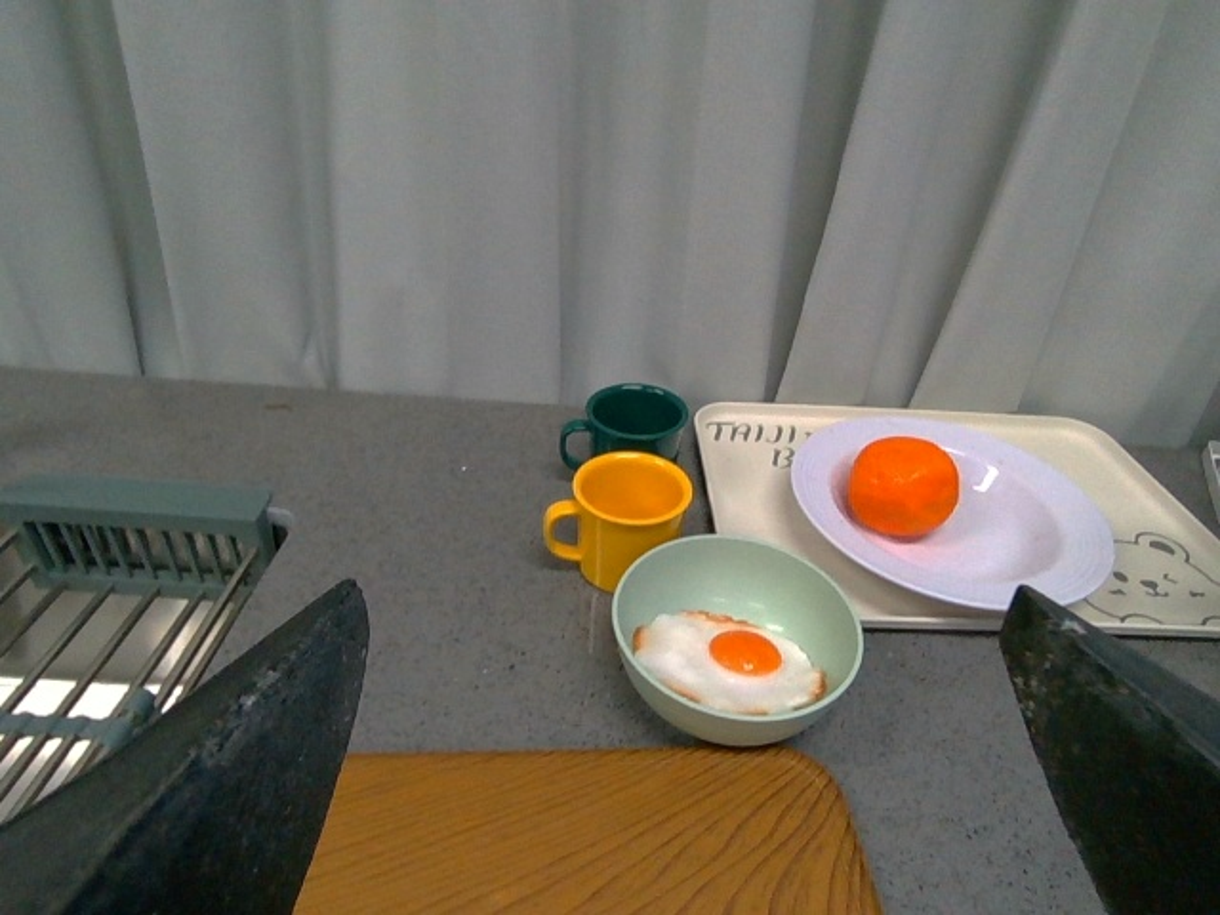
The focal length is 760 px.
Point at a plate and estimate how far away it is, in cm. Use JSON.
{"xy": [1030, 536], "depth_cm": 57.6}
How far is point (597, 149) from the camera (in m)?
0.59
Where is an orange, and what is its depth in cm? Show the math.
Pixel: (900, 483)
Edges: (847, 488), (959, 488)
Size in pixels = 959 − 847 = 112 px
True size ≈ 7.6 cm
Depth = focal length × true size ÷ size in pixels = 760 × 7.6 ÷ 112 = 51.6 cm
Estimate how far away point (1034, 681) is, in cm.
9.2
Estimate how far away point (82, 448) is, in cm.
61.8
